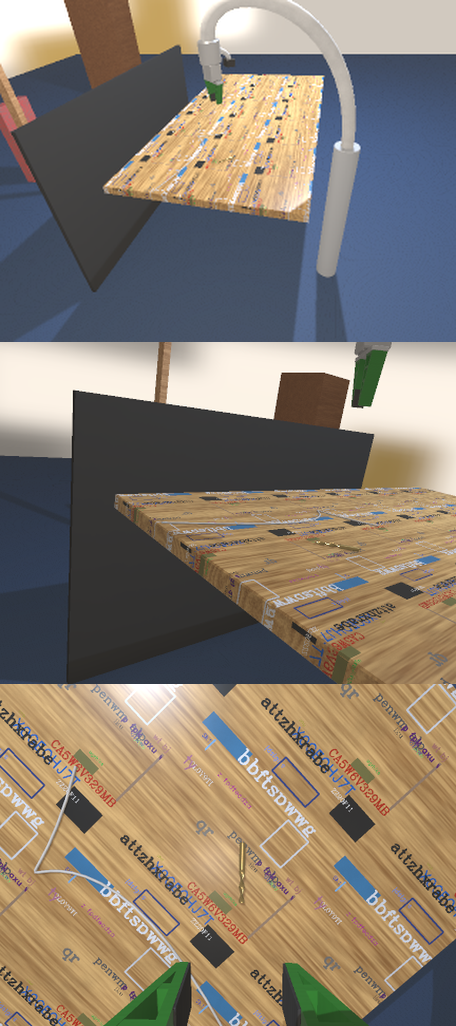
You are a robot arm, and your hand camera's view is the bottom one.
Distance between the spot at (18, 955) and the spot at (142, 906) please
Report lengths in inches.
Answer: Around 6.4 in.
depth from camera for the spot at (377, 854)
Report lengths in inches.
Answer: Around 12.7 in.
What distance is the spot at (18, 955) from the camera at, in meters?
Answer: Around 0.333 m.
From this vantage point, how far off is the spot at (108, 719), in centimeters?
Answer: Around 31.1 cm.
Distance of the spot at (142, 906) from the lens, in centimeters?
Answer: Around 32.8 cm.
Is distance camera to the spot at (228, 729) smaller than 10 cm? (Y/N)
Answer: N.
